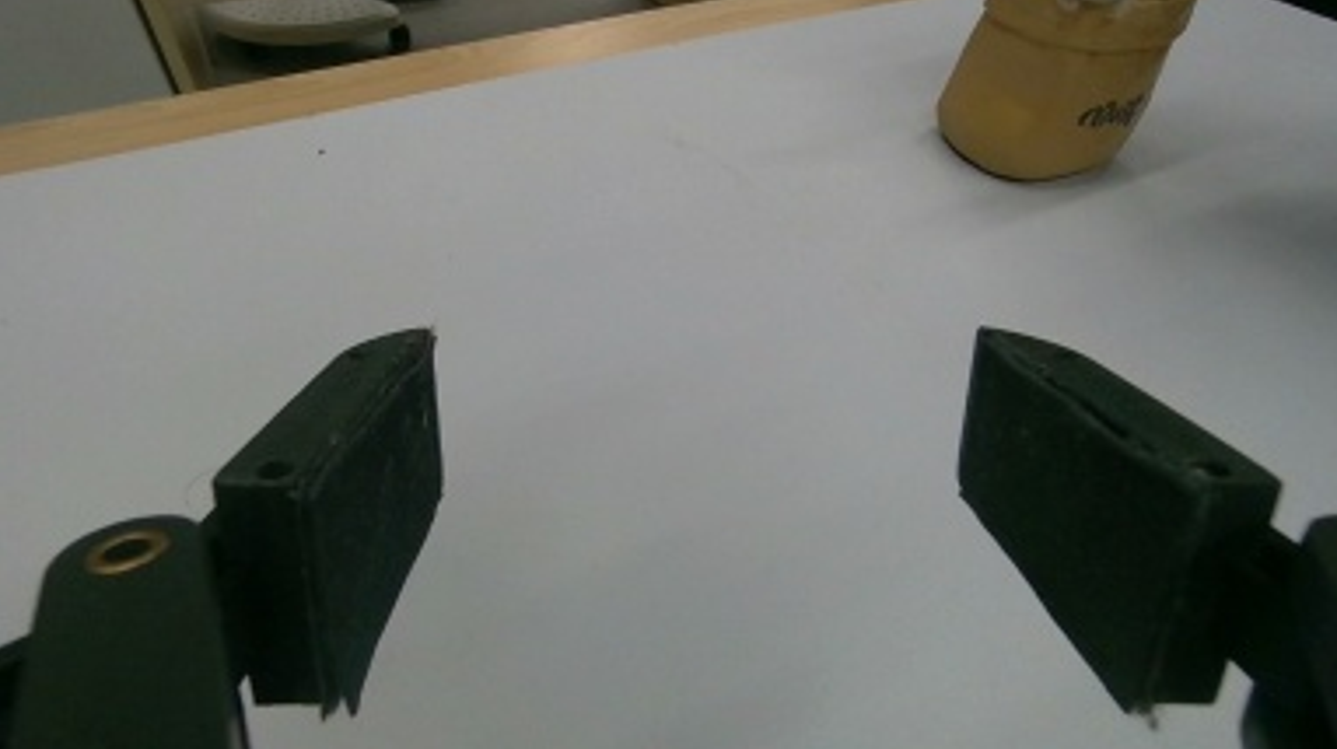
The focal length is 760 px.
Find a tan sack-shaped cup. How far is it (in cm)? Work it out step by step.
Pixel: (1048, 92)
Edge pixels: (982, 19), (1149, 100)
Size in pixels = √((1149 - 982)² + (100 - 19)²) = 186 px
True size ≈ 7.6 cm
Distance from the camera = focal length · true size / size in pixels = 760 · 7.6 / 186 = 31.1 cm
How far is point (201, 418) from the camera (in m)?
0.235
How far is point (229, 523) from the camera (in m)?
0.064
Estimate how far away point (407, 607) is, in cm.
19.2
